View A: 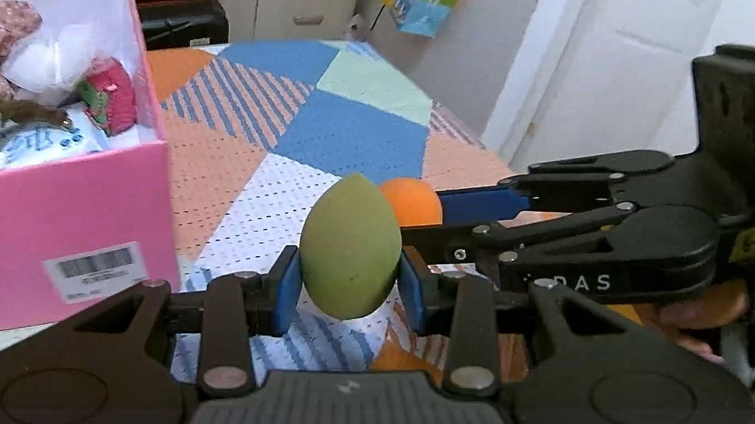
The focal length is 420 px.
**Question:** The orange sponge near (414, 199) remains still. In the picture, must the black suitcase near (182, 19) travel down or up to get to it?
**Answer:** down

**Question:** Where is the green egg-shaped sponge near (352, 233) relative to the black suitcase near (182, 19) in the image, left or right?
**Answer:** right

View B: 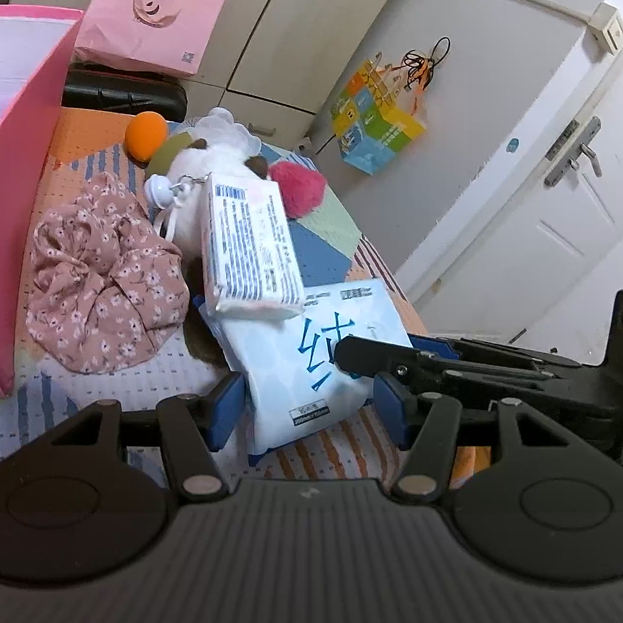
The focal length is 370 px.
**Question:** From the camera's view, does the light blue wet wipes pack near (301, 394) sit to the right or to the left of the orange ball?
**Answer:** right

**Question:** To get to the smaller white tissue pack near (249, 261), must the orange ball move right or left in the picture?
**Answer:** right

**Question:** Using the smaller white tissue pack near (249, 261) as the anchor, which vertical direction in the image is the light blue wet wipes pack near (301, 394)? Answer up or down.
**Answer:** down

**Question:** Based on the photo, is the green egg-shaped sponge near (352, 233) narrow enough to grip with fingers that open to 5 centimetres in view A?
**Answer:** yes

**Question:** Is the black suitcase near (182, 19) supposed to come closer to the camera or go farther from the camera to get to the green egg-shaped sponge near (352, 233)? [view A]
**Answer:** closer

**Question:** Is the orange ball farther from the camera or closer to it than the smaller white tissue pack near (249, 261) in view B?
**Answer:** farther

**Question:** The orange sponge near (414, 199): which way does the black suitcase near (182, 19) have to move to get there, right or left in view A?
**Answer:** right

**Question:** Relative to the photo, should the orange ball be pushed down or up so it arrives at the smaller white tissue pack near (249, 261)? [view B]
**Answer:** down

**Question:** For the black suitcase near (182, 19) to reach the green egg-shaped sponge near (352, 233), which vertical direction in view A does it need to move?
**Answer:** down

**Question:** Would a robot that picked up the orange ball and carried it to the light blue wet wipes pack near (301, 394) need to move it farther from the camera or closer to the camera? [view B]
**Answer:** closer

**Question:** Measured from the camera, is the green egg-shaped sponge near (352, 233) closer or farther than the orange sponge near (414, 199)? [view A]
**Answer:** closer

